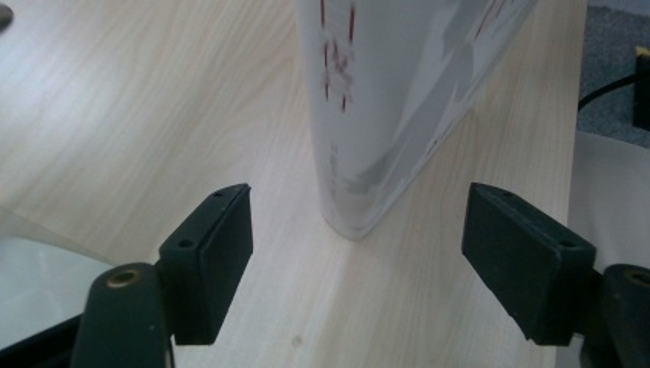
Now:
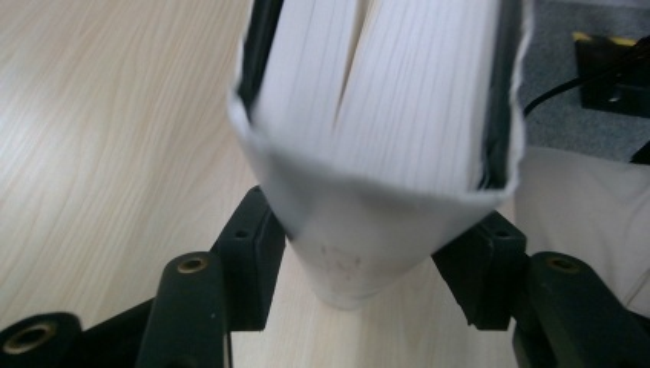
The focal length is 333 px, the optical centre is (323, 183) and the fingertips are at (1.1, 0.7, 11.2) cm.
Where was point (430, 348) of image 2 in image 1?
[463, 291]
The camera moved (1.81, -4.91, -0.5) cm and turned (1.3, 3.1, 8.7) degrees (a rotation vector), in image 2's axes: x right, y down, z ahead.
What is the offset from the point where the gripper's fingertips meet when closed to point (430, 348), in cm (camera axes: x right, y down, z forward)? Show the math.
Same point in image 1: (463, 291)
Lens distortion: small
Corrected for the turn = (463, 291) rotated by (-1.3, -3.1, -8.7) degrees = (458, 276)
Parallax in y = 276 - 348 = -72 px
Pixels from centre = 276 - 183 = 93 px
Depth = (focal length * move down - pixels from centre * move ahead) / parallax = (333 * (-4.91) - 93 * (-0.5)) / (-72) = (-1635.03 - (-46.5)) / (-72) = -1588.53 / (-72) = 22.1 cm
Right of the camera = (x - centre x) * depth / focal length = (430 - 323) * 22.1 / 333 = 7.1 cm
Down from the camera = (y - centre y) * depth / focal length = (348 - 183) * 22.1 / 333 = 11.0 cm
Offset = (right, down, depth) - fingertips = (7.1, 11.0, 22.1) - (1.1, 0.7, 11.2) = (6.0, 10.3, 10.9) cm
Between the fingers? no
